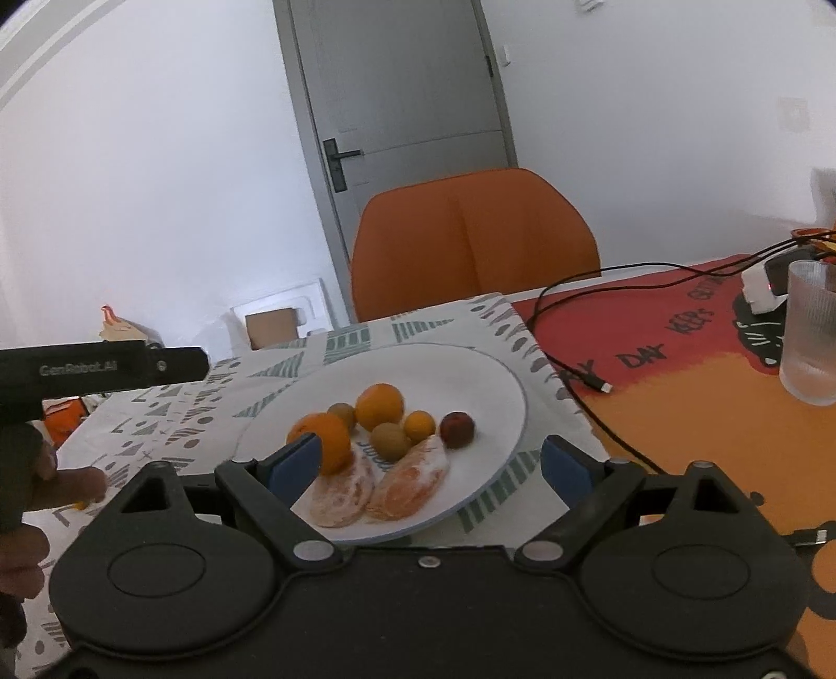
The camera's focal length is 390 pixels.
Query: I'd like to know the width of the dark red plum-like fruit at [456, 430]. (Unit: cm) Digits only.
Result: 2.5
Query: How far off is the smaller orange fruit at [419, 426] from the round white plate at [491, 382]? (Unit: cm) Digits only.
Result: 6.2
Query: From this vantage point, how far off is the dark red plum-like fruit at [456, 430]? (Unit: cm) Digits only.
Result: 25.6
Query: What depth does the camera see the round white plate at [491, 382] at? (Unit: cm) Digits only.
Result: 28.0
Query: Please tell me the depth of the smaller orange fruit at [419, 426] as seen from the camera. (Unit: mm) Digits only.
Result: 264
